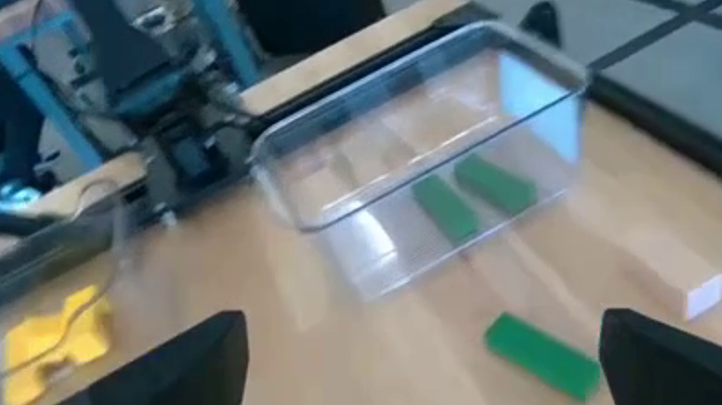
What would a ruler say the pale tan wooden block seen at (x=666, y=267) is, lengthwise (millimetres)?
68 mm
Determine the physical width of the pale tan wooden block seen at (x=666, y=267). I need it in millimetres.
37 mm
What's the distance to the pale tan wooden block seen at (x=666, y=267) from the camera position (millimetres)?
371 mm
